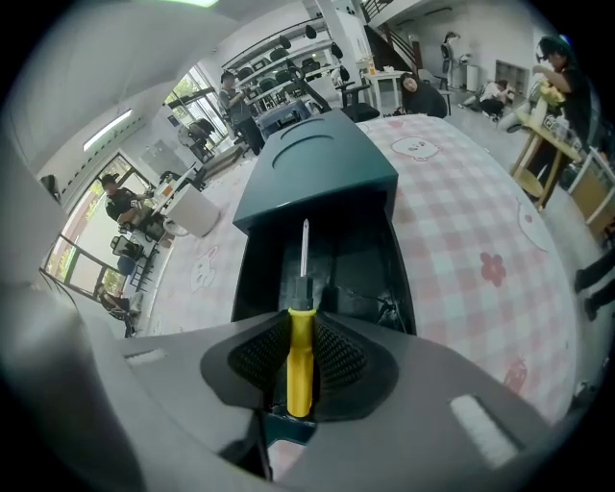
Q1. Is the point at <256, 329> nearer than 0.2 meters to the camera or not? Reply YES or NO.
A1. YES

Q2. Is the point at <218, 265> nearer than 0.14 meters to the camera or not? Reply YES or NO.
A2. NO

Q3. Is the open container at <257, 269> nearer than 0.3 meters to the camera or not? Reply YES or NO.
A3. YES

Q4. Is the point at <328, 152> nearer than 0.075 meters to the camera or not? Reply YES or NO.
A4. NO

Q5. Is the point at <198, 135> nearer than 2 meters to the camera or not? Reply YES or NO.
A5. NO

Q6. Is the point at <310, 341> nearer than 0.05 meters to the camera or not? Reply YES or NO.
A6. NO

